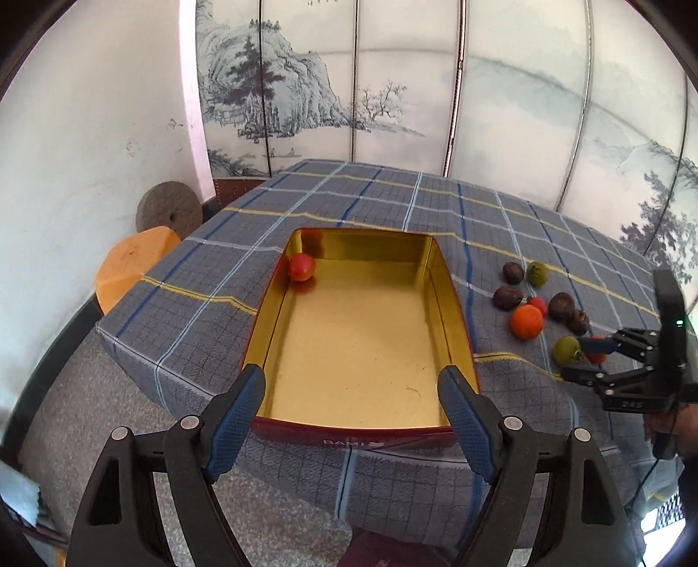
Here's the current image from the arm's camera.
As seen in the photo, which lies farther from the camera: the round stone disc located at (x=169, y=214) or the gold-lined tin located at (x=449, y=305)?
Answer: Farther: the round stone disc
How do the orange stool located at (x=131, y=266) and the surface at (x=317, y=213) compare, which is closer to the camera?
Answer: The surface at (x=317, y=213) is closest.
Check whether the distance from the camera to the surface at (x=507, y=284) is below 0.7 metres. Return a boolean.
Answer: True
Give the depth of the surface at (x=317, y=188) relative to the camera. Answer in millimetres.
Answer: Depth: 539 millimetres.
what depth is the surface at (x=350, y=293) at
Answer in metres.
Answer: Its depth is about 0.31 metres.
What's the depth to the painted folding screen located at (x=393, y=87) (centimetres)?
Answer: Approximately 83 centimetres.
